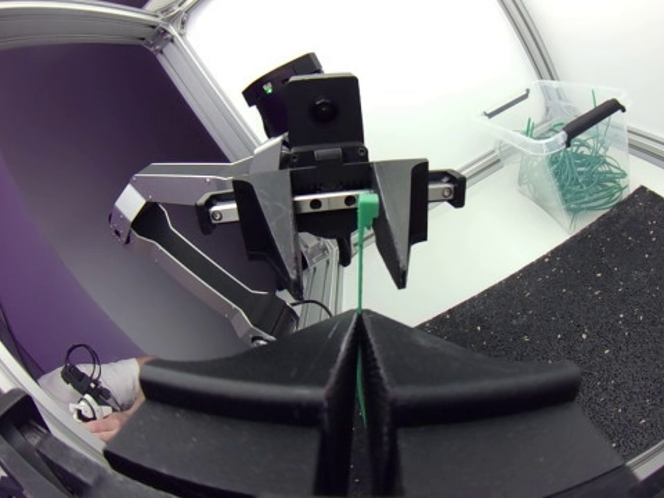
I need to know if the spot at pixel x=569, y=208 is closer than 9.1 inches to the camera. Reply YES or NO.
NO
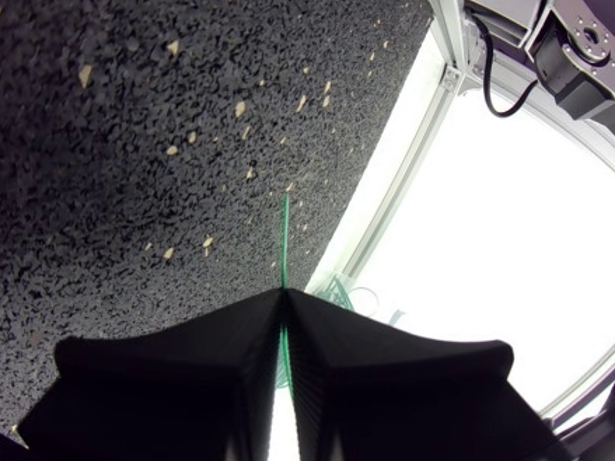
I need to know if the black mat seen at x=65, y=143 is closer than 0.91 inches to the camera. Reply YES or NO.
NO
